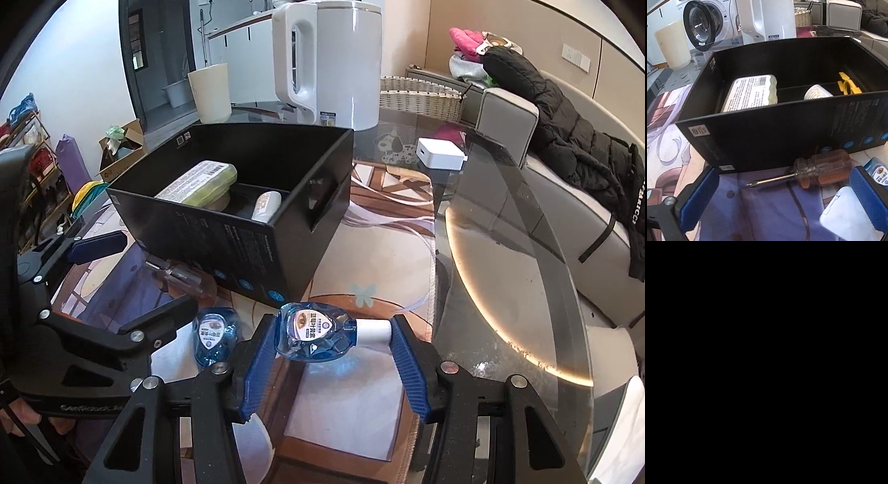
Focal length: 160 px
What's the z-distance of the black open box at (798, 128) from the camera in cm?

9.9 cm

Out of the white flat case at (849, 217) and the white tube at (817, 91), which one is the farther away?

the white tube

Which object, point (830, 128) or the pale green pack at (751, 92), has more distance to the camera?

the pale green pack at (751, 92)

Tell me how far into the scene the brown-handled screwdriver at (811, 171) sits, measured from the camera. Answer in cm.

10.9 cm

Of point (845, 223) and point (774, 46), is the latter farther from the camera? Reply YES or NO.

YES

does point (852, 39) sit closer to the lens than point (764, 115) does
Reply YES or NO.

NO

Depth reading at point (721, 124) in cm?

9.1 cm

is point (849, 100) further away than 4 cm from cam
Reply YES or NO.

YES

